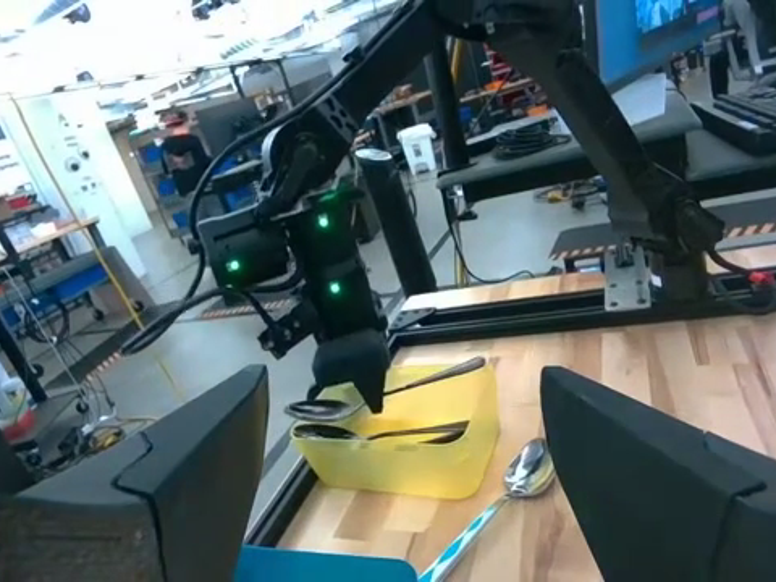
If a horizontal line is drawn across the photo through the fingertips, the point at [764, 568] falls below it.
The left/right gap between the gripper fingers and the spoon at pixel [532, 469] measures 0.136 metres right.
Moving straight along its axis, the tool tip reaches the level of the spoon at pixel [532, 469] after 0.270 metres.
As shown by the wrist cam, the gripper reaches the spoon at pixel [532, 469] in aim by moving down.
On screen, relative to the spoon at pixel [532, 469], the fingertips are higher.
